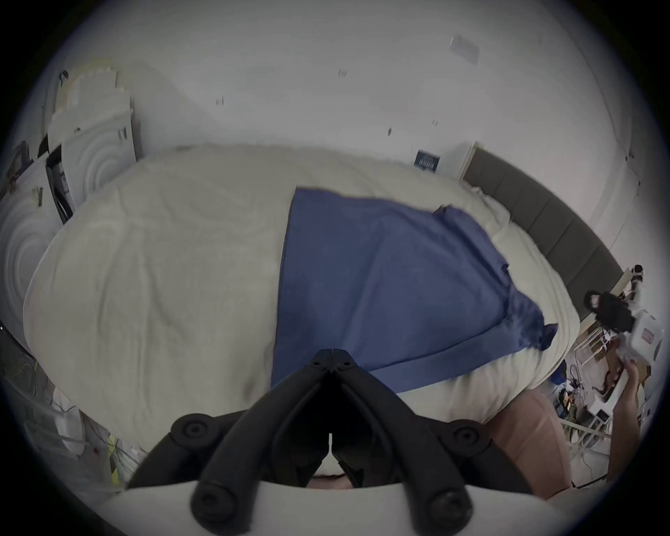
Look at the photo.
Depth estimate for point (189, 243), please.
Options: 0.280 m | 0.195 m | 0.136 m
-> 0.280 m
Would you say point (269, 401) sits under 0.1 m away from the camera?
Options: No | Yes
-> Yes
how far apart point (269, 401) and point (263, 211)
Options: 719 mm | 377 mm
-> 377 mm
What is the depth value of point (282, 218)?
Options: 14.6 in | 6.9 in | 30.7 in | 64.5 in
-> 14.6 in
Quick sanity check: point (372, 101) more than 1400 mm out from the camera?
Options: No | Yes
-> No
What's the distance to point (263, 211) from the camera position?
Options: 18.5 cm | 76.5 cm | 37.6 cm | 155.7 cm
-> 37.6 cm
